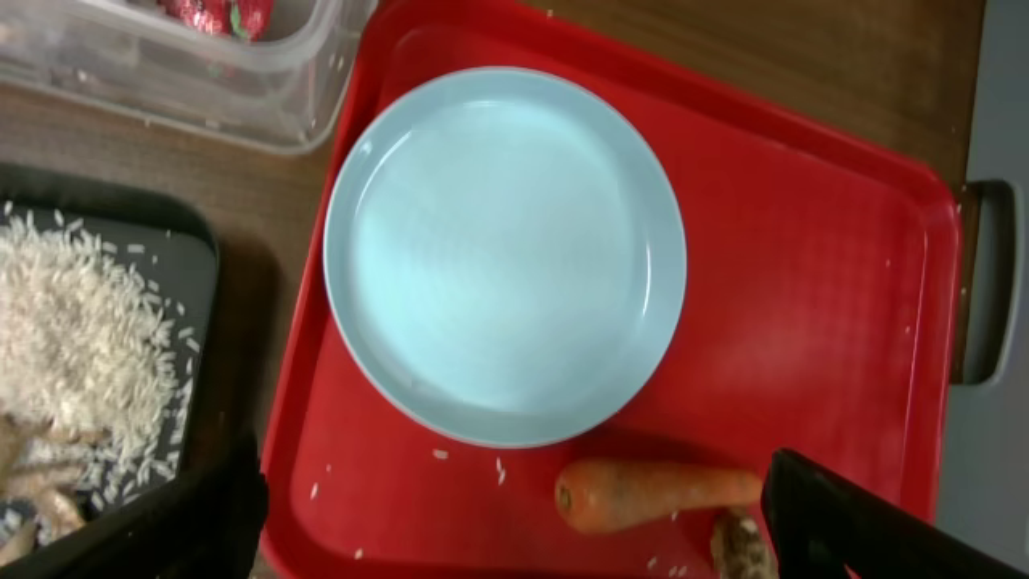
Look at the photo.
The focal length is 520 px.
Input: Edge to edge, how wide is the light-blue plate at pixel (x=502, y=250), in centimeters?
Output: 18.6 cm
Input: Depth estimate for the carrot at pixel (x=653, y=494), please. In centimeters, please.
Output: 25.9 cm
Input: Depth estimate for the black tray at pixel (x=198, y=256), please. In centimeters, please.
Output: 23.2 cm
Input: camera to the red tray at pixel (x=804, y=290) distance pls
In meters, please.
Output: 0.332 m
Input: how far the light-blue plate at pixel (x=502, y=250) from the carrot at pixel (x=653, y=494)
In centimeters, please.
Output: 14.5 cm
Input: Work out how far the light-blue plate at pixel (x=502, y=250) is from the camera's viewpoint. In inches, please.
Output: 10.7 in
